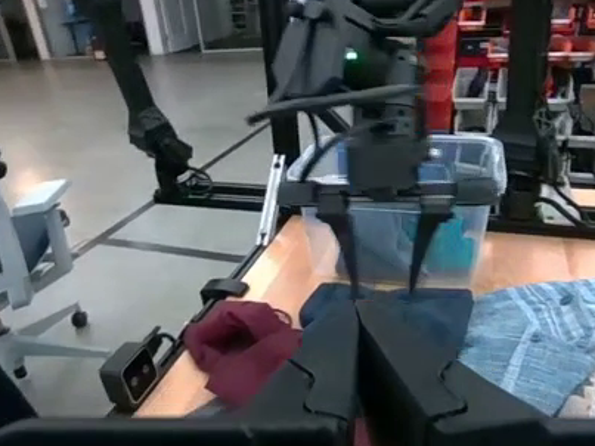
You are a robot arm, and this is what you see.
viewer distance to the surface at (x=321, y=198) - 41 centimeters
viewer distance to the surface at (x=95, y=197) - 323 centimeters
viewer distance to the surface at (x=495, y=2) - 212 centimeters
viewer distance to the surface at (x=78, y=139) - 439 centimeters
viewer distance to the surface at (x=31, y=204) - 136 centimeters
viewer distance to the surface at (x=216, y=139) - 399 centimeters
